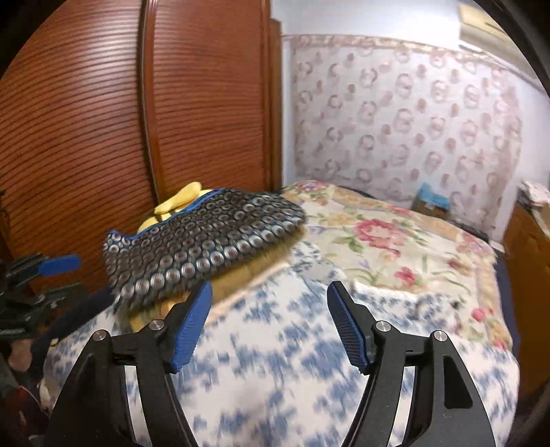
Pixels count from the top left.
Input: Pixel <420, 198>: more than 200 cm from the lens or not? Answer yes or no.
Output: no
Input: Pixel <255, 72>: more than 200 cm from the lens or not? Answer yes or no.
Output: no
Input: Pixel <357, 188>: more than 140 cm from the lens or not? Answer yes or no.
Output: yes
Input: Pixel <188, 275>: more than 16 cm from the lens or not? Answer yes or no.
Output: yes
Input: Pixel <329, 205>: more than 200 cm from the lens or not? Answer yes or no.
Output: no
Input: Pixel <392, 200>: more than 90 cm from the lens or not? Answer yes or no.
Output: yes
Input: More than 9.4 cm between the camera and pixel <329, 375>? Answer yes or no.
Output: yes
